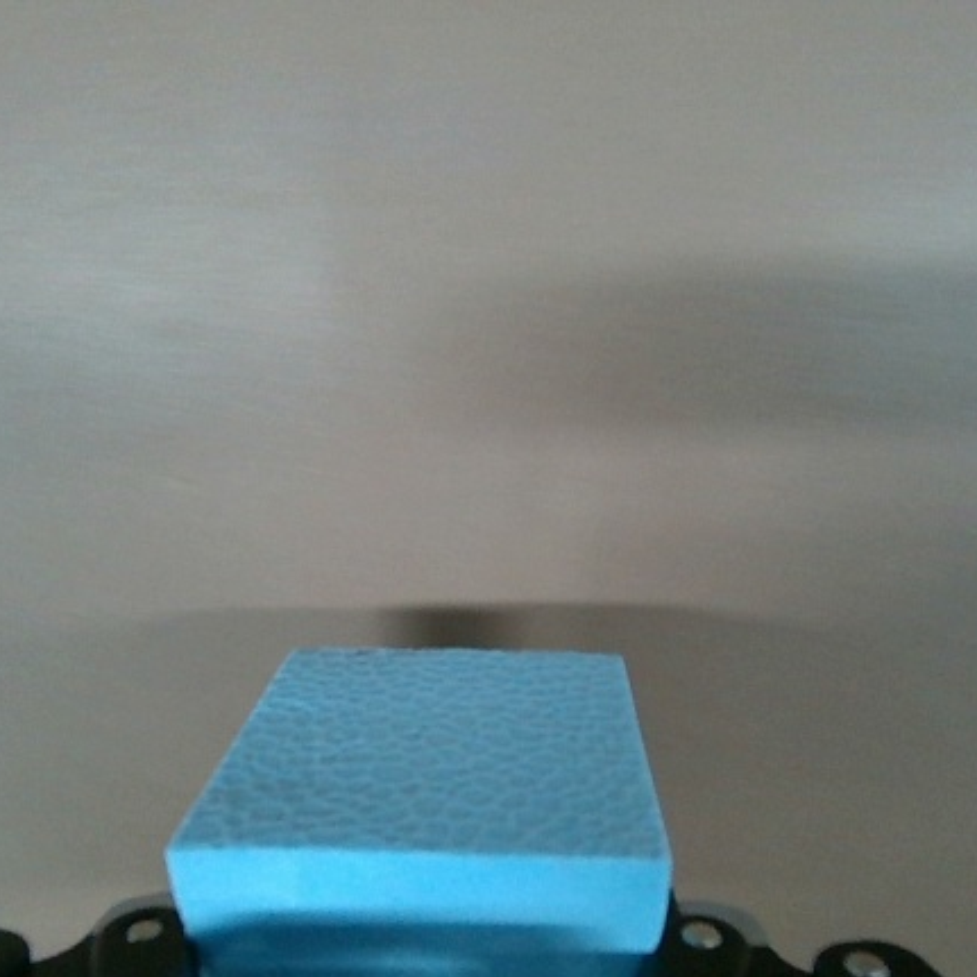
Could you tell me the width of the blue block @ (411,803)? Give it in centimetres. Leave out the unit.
6
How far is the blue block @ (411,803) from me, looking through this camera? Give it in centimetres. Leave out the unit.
12
